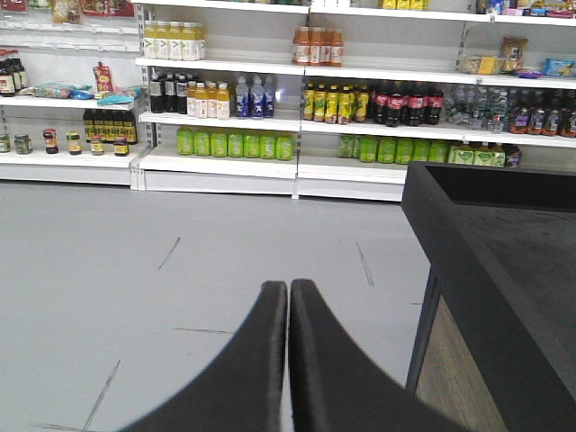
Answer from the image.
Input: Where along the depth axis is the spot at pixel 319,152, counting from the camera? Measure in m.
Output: 2.78
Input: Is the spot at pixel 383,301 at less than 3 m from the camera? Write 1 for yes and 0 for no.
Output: 1
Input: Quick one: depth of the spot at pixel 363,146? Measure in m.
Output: 2.62
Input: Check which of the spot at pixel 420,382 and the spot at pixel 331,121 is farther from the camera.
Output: spot at pixel 331,121
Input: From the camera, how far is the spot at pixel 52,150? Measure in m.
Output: 2.54
